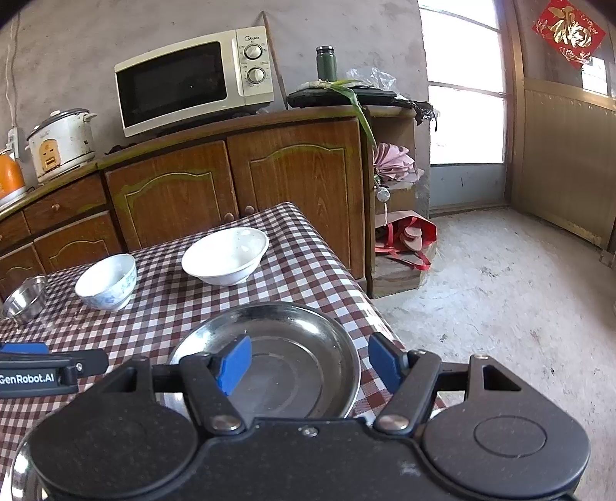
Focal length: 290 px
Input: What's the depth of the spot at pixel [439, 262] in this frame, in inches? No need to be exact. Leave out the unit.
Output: 48
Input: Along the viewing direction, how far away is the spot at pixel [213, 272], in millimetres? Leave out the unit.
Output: 480
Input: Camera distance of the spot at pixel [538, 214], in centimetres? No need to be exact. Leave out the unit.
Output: 151
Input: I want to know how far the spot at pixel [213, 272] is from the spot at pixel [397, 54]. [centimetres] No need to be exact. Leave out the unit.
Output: 130
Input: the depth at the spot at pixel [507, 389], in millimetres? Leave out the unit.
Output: 64
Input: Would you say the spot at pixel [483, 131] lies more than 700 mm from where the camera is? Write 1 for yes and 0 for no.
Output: 1
